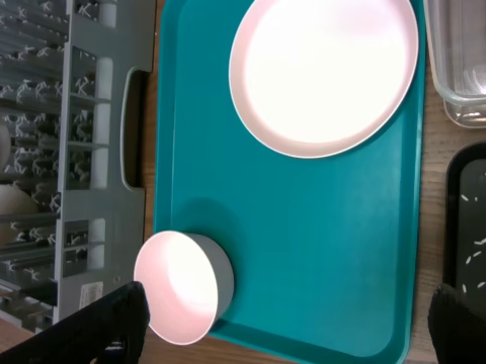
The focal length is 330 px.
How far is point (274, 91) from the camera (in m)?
0.340
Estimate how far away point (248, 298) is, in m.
0.362
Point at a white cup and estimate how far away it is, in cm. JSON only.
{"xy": [2, 200], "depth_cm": 45.9}
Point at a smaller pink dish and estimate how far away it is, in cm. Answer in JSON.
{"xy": [182, 267], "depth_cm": 38.8}
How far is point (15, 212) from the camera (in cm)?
46.5
